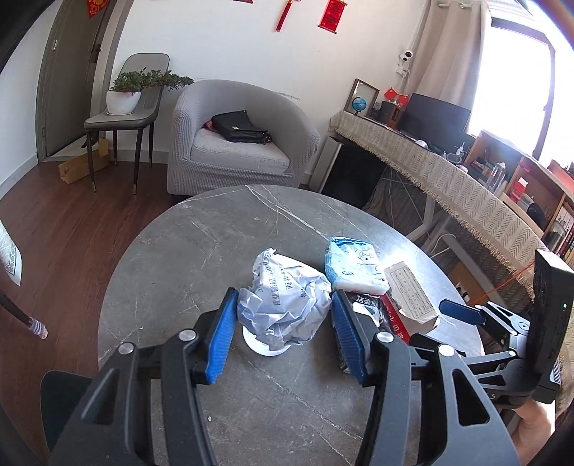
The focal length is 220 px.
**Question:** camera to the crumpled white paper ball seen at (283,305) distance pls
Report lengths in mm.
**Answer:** 98mm

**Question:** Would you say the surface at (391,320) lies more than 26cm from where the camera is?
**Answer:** no

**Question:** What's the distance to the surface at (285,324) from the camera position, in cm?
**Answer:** 10cm

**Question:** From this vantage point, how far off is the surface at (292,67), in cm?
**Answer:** 119cm

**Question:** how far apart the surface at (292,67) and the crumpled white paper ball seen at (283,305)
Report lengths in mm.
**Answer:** 1622mm

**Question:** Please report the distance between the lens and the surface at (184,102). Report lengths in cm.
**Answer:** 73cm

